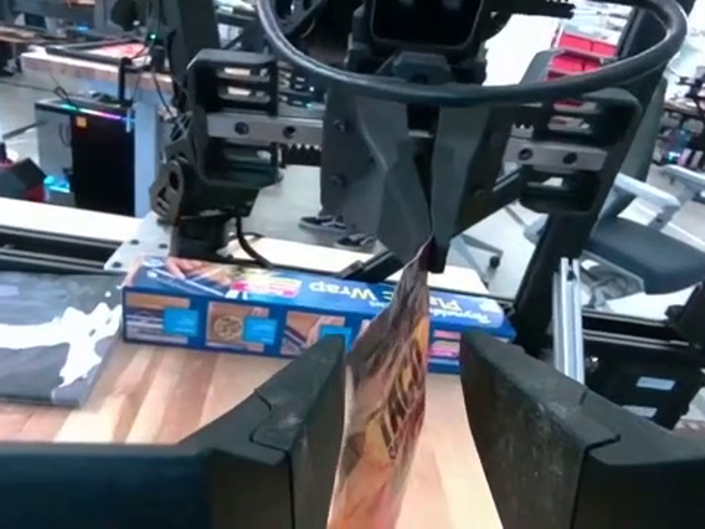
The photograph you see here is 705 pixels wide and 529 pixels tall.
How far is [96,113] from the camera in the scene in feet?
6.529

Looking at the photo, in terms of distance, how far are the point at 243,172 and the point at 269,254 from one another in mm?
352

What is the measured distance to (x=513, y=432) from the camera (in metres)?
0.077

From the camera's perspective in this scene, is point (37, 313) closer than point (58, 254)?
Yes

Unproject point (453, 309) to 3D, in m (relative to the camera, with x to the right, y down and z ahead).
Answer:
(0.095, 0.042, 0.449)

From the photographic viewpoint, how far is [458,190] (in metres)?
0.159

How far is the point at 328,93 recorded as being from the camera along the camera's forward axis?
189mm

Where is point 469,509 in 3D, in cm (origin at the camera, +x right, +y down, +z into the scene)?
(8.0, 16.8, 32.3)

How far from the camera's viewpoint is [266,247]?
58.8 cm

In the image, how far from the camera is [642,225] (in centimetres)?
186.4

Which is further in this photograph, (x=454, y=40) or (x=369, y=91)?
(x=454, y=40)

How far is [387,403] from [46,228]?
0.544 meters

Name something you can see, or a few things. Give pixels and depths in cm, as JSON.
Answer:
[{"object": "packet", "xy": [392, 385], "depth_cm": 12.1}]

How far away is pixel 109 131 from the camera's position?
1999 mm

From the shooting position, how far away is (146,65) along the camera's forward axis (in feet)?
5.741

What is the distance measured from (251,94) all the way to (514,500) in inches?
7.04

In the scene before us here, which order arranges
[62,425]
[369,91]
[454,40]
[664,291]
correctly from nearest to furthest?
[369,91]
[454,40]
[62,425]
[664,291]

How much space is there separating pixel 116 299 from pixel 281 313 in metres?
0.155
